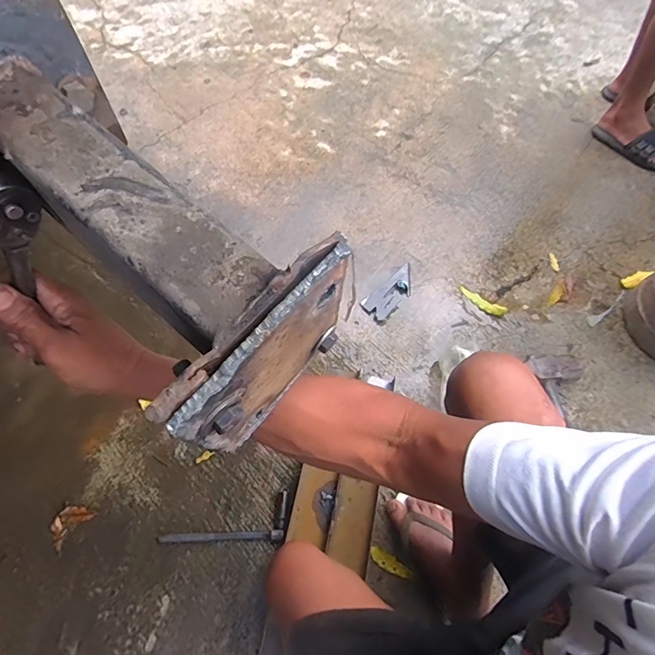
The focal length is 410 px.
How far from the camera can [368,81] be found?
1445mm

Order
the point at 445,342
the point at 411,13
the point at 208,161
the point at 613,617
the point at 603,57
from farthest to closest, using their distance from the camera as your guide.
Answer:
the point at 411,13 → the point at 603,57 → the point at 208,161 → the point at 445,342 → the point at 613,617

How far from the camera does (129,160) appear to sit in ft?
0.73

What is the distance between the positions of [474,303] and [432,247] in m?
0.20

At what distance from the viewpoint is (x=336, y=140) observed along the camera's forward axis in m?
1.30

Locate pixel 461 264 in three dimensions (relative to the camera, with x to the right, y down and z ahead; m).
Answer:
(0.348, -0.164, 1.062)

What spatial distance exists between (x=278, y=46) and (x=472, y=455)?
5.623 ft

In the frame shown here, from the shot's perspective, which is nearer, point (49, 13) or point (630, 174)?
point (49, 13)

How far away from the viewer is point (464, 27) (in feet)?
5.17

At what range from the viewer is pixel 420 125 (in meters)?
1.33

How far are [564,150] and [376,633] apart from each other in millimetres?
1325

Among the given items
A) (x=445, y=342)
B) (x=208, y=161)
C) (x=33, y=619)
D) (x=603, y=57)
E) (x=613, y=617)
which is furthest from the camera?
(x=603, y=57)

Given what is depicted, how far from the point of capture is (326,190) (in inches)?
46.96

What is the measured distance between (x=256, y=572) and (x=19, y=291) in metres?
0.63

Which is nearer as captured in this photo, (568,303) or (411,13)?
(568,303)

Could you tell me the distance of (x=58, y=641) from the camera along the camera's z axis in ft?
2.19

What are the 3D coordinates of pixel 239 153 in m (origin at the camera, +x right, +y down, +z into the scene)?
(-0.271, -0.535, 1.264)

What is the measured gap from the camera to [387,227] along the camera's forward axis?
1131 millimetres

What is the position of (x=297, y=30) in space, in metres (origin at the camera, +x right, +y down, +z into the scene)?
(-0.116, -1.135, 1.569)

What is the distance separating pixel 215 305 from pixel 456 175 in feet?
3.97

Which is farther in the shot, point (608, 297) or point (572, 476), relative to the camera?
point (608, 297)

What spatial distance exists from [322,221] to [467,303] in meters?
0.45

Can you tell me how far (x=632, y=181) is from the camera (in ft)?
3.74
